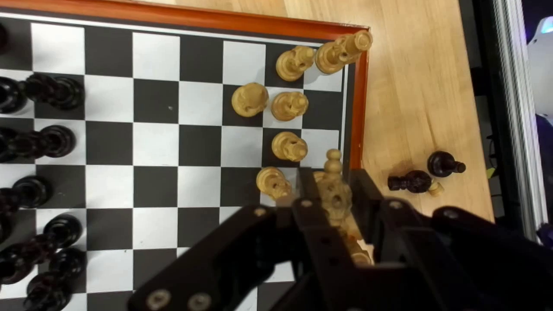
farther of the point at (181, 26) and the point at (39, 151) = the point at (181, 26)
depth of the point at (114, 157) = 11.2 inches
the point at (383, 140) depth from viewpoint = 14.2 inches
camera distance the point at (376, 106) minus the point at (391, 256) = 9.6 inches
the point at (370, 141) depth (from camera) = 14.1 inches
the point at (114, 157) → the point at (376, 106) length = 10.7 inches
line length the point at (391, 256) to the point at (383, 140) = 10.6 inches
